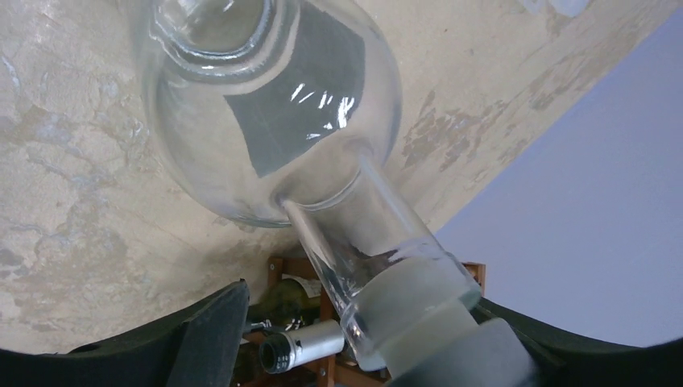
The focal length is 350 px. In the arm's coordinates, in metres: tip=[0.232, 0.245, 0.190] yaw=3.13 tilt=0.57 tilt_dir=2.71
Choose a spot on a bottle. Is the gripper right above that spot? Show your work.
Bottle: pixel (285, 310)
Where the gripper would land: (220, 83)
Gap right in the picture ≈ -0.022 m (measured parallel to the ground, though from here the point appears right of the landing spot)
Gap up in the picture ≈ -0.240 m
Picture right, in the arm's axes = (cos(yaw), sin(yaw)) = (cos(3.13), sin(3.13)) = (-1.000, 0.012)
Picture up, in the arm's axes = (-sin(yaw), cos(yaw)) = (-0.012, -1.000)
Move = gap right * picture right + gap up * picture up = -0.022 * (-1.000, 0.012) + (-0.240) * (-0.012, -1.000) = (0.025, 0.240) m
New position = tip + move = (0.232, 0.245) + (0.025, 0.240) = (0.257, 0.485) m
Length of the move = sqrt(0.025^2 + 0.240^2) = 0.241 m
Lined up (within 0.02 m)? 0.241 >= 0.02, so no
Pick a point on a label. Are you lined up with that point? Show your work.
Label: pixel (312, 285)
Where the gripper would land: (220, 83)
Gap right in the picture ≈ 0.016 m
Gap up in the picture ≈ -0.240 m
Picture right, in the arm's axes = (cos(yaw), sin(yaw)) = (cos(3.13), sin(3.13)) = (-1.000, 0.012)
Picture up, in the arm's axes = (-sin(yaw), cos(yaw)) = (-0.012, -1.000)
Move = gap right * picture right + gap up * picture up = 0.016 * (-1.000, 0.012) + (-0.240) * (-0.012, -1.000) = (-0.013, 0.240) m
New position = tip + move = (0.232, 0.245) + (-0.013, 0.240) = (0.219, 0.485) m
Length of the move = sqrt((-0.013)^2 + 0.240^2) = 0.240 m
Lined up (within 0.02 m)? 0.240 >= 0.02, so no
